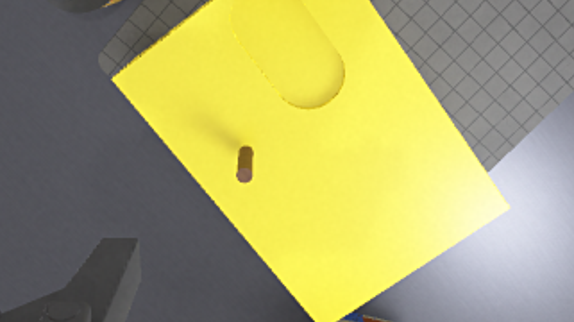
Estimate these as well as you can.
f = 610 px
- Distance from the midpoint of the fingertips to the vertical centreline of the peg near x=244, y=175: 6.9 centimetres
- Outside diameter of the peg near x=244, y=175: 0.9 centimetres
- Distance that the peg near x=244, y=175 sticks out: 3.9 centimetres
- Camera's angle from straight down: 19°
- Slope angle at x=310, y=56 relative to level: 0°
